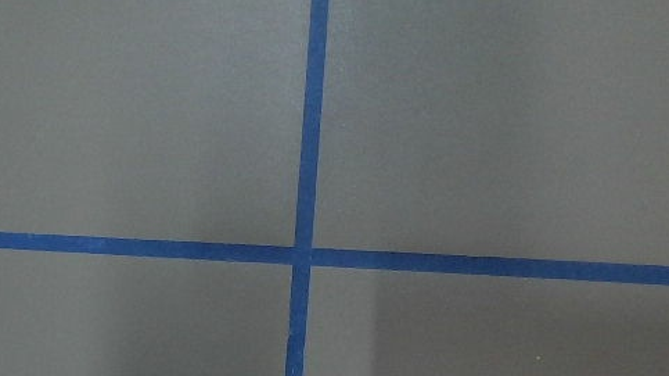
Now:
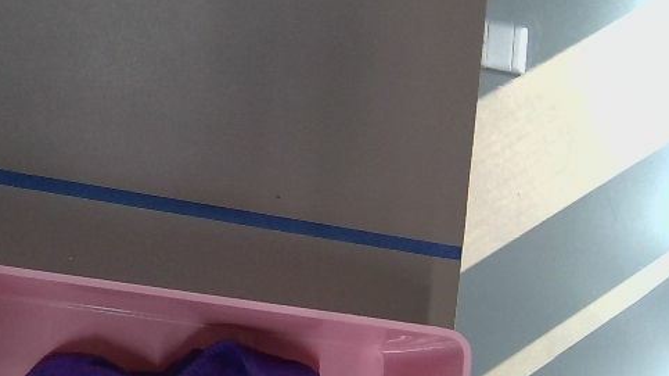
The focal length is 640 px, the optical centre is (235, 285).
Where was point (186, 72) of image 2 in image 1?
[660, 96]
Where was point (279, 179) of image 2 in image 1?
out of view
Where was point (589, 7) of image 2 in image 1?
out of view
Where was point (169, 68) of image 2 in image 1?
[636, 94]
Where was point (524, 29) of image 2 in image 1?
out of view
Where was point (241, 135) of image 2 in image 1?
out of view
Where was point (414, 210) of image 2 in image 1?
out of view
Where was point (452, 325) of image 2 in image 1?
out of view
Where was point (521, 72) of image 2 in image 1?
out of view
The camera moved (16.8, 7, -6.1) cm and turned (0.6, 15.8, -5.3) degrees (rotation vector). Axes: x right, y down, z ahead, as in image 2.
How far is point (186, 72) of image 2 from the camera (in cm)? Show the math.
Match in image 1: (660, 96)
Lens distortion: small
With the camera's turn undone = (660, 96) rotated by (-0.6, -15.8, 5.3) degrees = (452, 154)
Disparity in x = 452 - 186 = 266 px
Pixels from centre = 452 - 235 = 217 px
Depth = (focal length * move right - pixels from centre * move ahead) / disparity = (640 * 16.8 - 217 * (-6.1)) / 266 = (10752 - (-1323.7)) / 266 = 12075.7 / 266 = 45.4 cm
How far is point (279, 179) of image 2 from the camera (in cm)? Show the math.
Match in image 1: out of view, so can't triangulate
Depth by eye: about 45.3 cm
